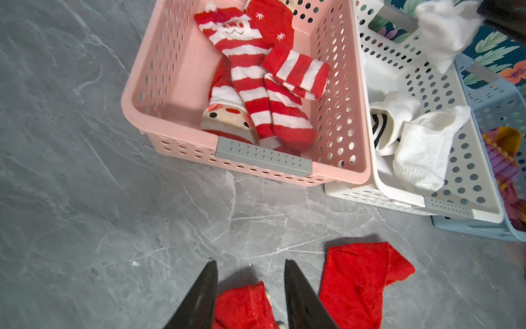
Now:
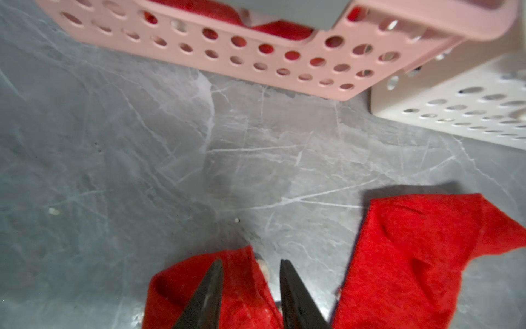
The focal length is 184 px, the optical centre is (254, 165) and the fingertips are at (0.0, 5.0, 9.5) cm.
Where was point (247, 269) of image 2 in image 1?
[261, 297]
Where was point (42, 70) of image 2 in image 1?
[133, 169]
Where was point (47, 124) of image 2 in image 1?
[135, 204]
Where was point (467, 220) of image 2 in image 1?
[381, 259]
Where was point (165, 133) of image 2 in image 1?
[207, 208]
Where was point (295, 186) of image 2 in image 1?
[284, 240]
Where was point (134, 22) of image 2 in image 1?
[204, 154]
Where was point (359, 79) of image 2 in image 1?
[316, 180]
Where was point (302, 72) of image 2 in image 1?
[287, 176]
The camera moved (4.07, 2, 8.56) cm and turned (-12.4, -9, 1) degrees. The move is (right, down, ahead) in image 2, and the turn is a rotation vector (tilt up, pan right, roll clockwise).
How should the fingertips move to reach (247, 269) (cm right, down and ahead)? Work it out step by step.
Same point in image 1: (261, 297)
Lens distortion: small
With the camera's turn undone = (261, 297) rotated by (12.4, 9, -1) degrees = (290, 245)
Shift in x = 290 - 247 = 43 px
Pixels from centre = 290 - 254 = 36 px
Depth = (focal length * move right - pixels from centre * move ahead) / shift = (184 * 4.07 - 36 * 8.56) / 43 = (748.88 - 308.16) / 43 = 440.72 / 43 = 10.2 cm
Right of the camera: about -0.4 cm
Down from the camera: about 5.3 cm
Offset = (right, down, depth) - fingertips = (-0.4, 5.3, 10.2) - (0.0, 5.0, 9.5) = (-0.4, 0.3, 0.7) cm
If I closed now, would that point be between the fingertips? maybe
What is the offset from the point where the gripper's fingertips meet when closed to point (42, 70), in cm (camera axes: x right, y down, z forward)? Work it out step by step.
Same point in image 1: (133, 169)
Lens distortion: small
With the camera's turn undone = (133, 169) rotated by (12.4, 9, -1) degrees = (169, 132)
Shift in x = 169 - 42 = 127 px
Pixels from centre = 169 - 254 = -85 px
Depth = (focal length * move right - pixels from centre * move ahead) / shift = (184 * 4.07 - (-85) * 8.56) / 127 = (748.88 - (-727.6)) / 127 = 1476.48 / 127 = 11.6 cm
Right of the camera: about -13.4 cm
Down from the camera: about -5.7 cm
Offset = (right, down, depth) - fingertips = (-13.4, -5.7, 11.6) - (0.0, 5.0, 9.5) = (-13.4, -10.7, 2.1) cm
If I closed now, would that point be between the fingertips? no
